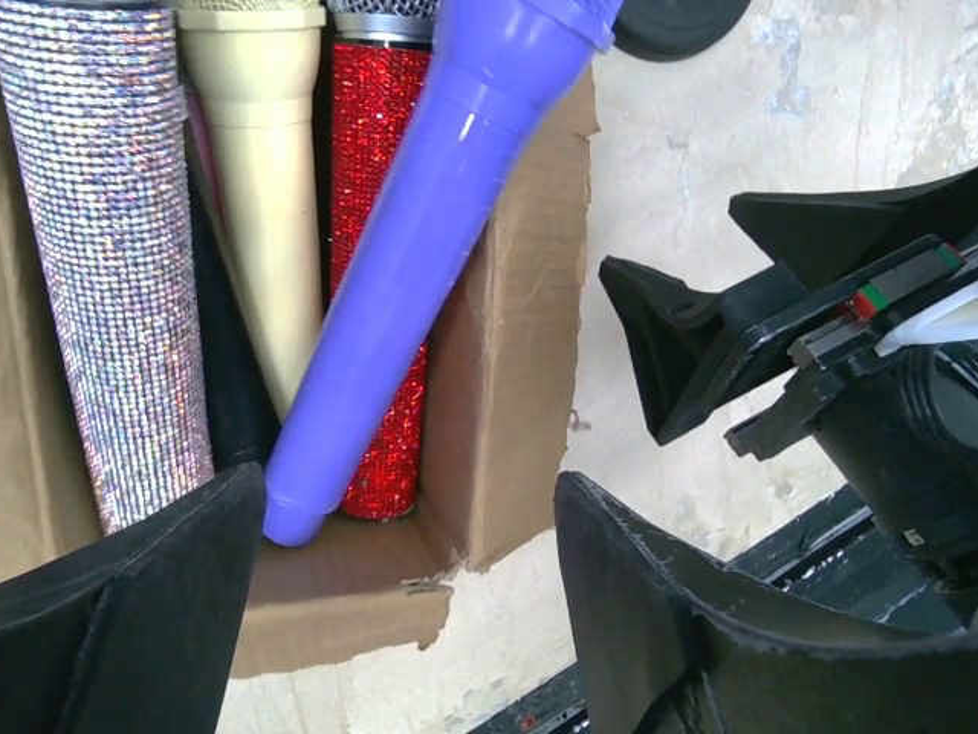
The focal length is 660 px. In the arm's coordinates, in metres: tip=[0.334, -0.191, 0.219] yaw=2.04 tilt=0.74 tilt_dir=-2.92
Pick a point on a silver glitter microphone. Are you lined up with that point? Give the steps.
Silver glitter microphone: at (83, 52)
Spot straight below the gripper: (366, 412)
Error right in the picture ≈ -0.074 m
Error up in the picture ≈ 0.099 m
Picture right, in the arm's axes = (cos(yaw), sin(yaw)) = (cos(2.04), sin(2.04)) = (-0.452, 0.892)
Picture up, in the arm's axes = (-sin(yaw), cos(yaw)) = (-0.892, -0.452)
Move = error right · picture right + error up · picture up = -0.074 · (-0.452, 0.892) + 0.099 · (-0.892, -0.452) = (-0.055, -0.111) m
New position = tip + move = (0.334, -0.191) + (-0.055, -0.111) = (0.279, -0.302) m
Length of the move = √((-0.055)² + (-0.111)²) = 0.124 m
Lined up (within 0.02 m)? 0.124 ≥ 0.02, so no
